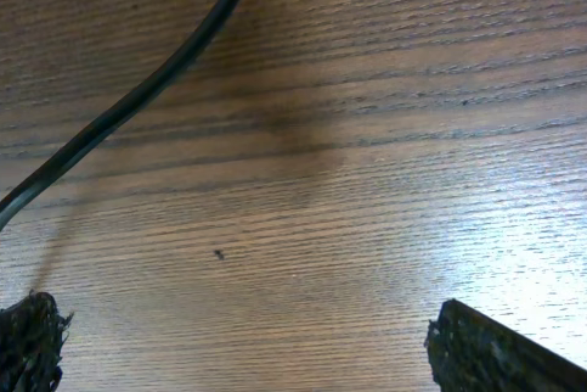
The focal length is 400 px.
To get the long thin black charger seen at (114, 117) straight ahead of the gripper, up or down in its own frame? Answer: Up.
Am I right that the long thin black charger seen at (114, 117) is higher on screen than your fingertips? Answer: Yes.
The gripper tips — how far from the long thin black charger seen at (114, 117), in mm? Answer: 75 millimetres.
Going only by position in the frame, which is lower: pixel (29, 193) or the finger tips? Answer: The finger tips.
